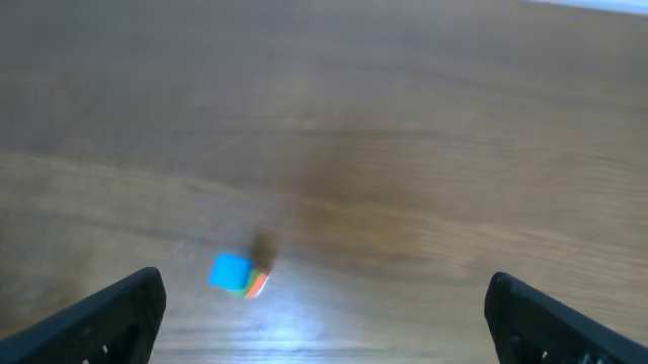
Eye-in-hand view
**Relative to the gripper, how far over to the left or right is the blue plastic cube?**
Left: 88 mm.

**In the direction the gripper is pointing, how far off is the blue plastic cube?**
Roughly 154 mm.

